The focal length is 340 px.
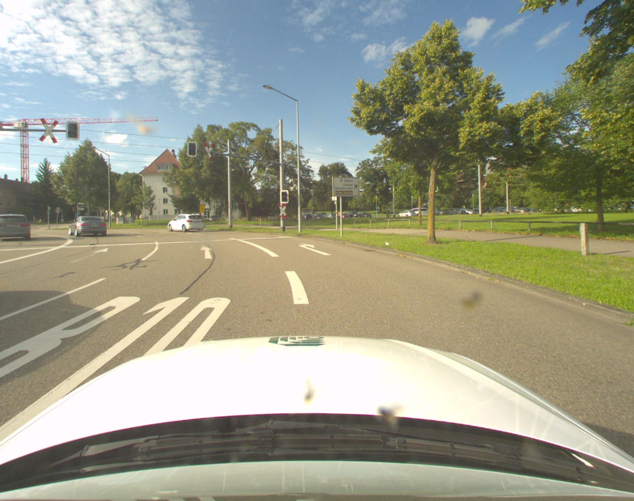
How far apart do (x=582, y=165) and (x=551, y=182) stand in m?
2.49

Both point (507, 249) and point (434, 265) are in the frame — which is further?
point (507, 249)

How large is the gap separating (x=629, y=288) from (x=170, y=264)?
10291 mm

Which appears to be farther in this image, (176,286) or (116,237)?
(116,237)

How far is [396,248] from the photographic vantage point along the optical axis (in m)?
12.9

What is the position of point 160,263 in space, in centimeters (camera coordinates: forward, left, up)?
(993, 475, -39)

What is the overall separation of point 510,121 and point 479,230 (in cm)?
880

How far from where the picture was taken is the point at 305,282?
7275mm

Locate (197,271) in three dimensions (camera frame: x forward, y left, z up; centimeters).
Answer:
(866, 314, -52)

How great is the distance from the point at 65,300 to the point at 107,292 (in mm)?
708

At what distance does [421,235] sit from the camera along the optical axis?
18.6 meters

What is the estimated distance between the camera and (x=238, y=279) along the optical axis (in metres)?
7.47

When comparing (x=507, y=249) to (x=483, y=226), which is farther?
(x=483, y=226)

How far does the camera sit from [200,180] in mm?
36119

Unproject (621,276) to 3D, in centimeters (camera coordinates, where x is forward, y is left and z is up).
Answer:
(770, -634, -47)

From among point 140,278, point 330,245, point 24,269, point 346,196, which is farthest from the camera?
point 346,196

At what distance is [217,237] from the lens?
2157cm

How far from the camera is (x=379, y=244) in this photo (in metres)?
14.4

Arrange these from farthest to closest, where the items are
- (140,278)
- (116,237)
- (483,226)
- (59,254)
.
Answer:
(483,226) > (116,237) > (59,254) > (140,278)

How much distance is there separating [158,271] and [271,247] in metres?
6.69

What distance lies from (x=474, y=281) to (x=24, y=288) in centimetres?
922

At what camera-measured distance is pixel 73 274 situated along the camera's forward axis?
25.8 ft

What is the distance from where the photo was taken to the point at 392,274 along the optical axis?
823cm
